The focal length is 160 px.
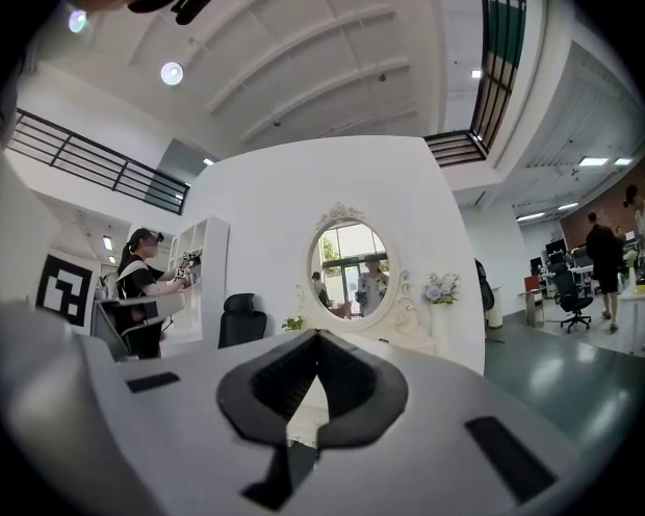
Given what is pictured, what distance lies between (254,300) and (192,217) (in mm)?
2201

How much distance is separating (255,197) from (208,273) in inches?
33.86

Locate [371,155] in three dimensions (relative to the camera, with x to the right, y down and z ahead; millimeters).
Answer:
(346, -711, 949)

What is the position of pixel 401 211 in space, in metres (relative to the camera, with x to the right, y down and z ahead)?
(0.435, -0.255, 0.798)

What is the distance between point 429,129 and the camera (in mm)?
3059

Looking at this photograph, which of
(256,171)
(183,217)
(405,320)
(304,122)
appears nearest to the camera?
(405,320)

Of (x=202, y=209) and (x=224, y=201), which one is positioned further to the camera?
(x=202, y=209)

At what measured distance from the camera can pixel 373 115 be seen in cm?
324.1

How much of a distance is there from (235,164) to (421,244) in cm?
243.0

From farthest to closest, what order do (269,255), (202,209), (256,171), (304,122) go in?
(304,122) > (202,209) > (256,171) > (269,255)

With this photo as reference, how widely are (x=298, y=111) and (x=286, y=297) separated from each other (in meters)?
4.692

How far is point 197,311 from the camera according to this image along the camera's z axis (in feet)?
4.012

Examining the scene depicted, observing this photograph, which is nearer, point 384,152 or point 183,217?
point 384,152

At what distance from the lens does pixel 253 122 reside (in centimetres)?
334.1

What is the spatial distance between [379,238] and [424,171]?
519 millimetres

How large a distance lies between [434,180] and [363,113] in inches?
166.16

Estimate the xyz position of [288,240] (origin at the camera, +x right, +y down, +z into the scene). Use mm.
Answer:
(-247, -125, 1124)

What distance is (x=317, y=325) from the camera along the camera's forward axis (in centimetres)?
84.0

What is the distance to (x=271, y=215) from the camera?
1.272 metres

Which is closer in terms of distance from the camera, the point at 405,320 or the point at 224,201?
the point at 405,320

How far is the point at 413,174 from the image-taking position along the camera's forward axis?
31.66 inches

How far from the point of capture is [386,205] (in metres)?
0.842

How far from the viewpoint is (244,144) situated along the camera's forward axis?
391.8 centimetres
